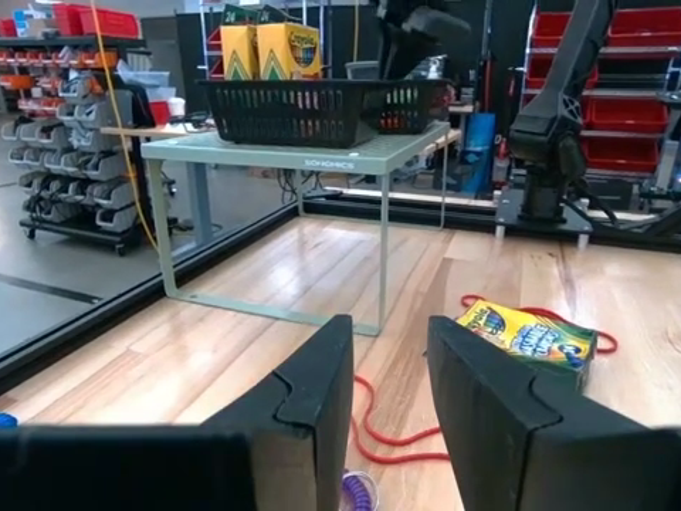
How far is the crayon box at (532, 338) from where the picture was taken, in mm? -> 346 millimeters.
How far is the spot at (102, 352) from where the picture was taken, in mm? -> 377 millimeters.
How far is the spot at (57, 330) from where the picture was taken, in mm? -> 377 millimeters.
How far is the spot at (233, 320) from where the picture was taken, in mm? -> 427 millimeters.
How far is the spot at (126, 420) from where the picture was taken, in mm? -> 300 millimeters.
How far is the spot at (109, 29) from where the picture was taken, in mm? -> 2348 millimeters.
